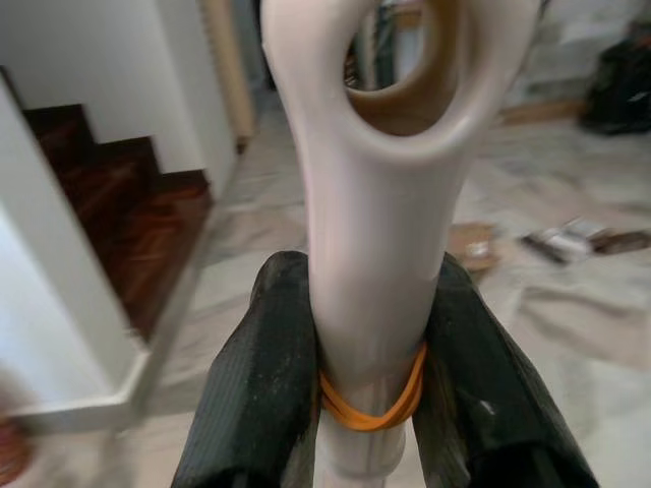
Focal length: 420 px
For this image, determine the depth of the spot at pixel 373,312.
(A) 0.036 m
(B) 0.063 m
B
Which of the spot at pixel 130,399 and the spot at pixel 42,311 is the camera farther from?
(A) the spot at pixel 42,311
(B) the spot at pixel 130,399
B
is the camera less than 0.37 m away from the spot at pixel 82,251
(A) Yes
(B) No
B
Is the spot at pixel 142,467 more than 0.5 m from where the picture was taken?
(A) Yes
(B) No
A
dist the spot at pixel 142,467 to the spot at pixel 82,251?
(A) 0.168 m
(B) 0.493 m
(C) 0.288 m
B
